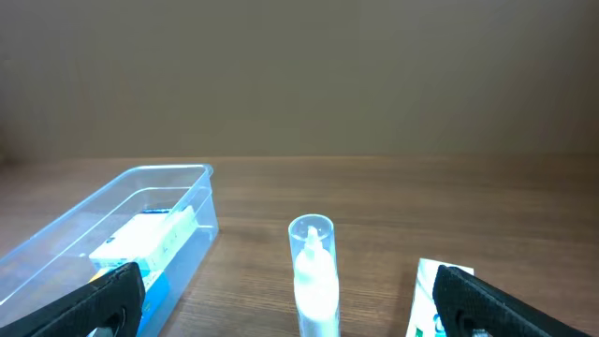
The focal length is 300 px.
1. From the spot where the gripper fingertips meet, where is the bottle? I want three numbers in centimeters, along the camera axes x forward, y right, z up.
[9.9, 0.9, -0.4]
